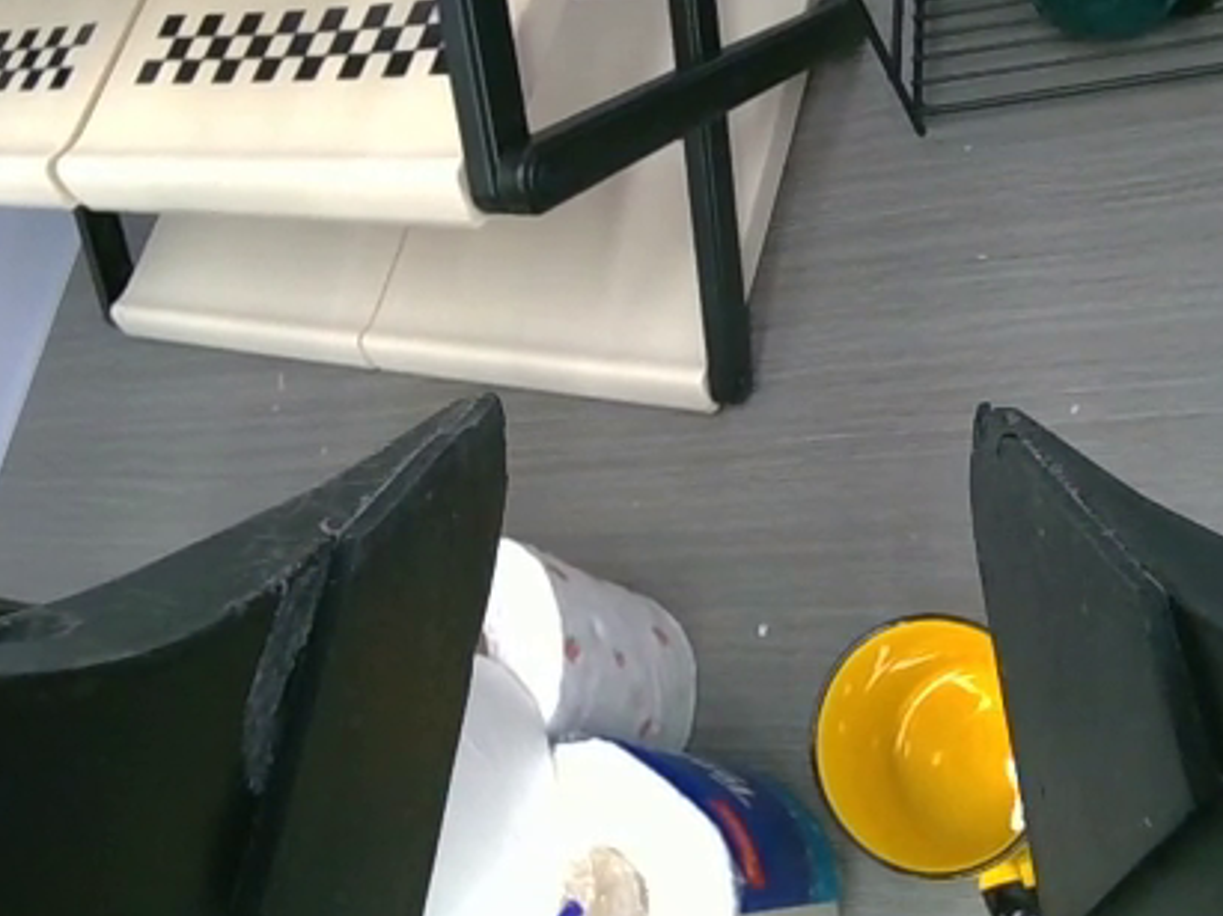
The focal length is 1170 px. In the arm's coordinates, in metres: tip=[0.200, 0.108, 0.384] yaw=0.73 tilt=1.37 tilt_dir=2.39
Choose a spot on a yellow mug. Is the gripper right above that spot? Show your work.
Yellow mug: pixel (915, 768)
Where the gripper would land: (1132, 753)
Gap right in the picture ≈ -0.084 m
Gap up in the picture ≈ -0.004 m
Picture right, in the arm's axes = (cos(yaw), sin(yaw)) = (cos(0.73), sin(0.73)) = (0.745, 0.667)
Picture up, in the arm's axes = (-sin(yaw), cos(yaw)) = (-0.667, 0.745)
Move = gap right * picture right + gap up * picture up = -0.084 * (0.745, 0.667) + (-0.004) * (-0.667, 0.745) = (-0.060, -0.059) m
Goal = tip + move = (0.200, 0.108) + (-0.060, -0.059) = (0.140, 0.049) m
Distance to move = sqrt((-0.060)^2 + (-0.059)^2) = 0.084 m
Lined up (within 0.02 m)? 0.084 >= 0.02, so no
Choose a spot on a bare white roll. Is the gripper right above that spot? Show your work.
Bare white roll: pixel (605, 658)
Where the gripper would land: (1132, 753)
Gap right in the picture ≈ -0.187 m
Gap up in the picture ≈ 0.034 m
Picture right, in the arm's axes = (cos(yaw), sin(yaw)) = (cos(0.73), sin(0.73)) = (0.745, 0.667)
Picture up, in the arm's axes = (-sin(yaw), cos(yaw)) = (-0.667, 0.745)
Move = gap right * picture right + gap up * picture up = -0.187 * (0.745, 0.667) + 0.034 * (-0.667, 0.745) = (-0.162, -0.099) m
Goal = tip + move = (0.200, 0.108) + (-0.162, -0.099) = (0.038, 0.009) m
Distance to move = sqrt((-0.162)^2 + (-0.099)^2) = 0.190 m
Lined up (within 0.02 m)? 0.190 >= 0.02, so no
